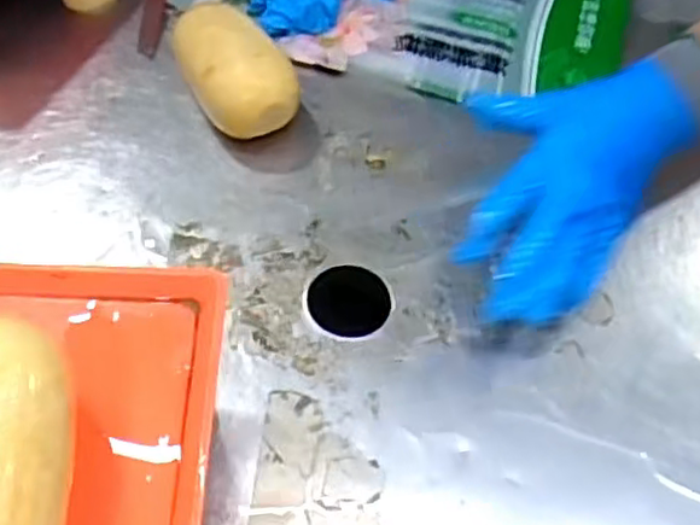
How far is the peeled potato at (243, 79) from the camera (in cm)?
63.7
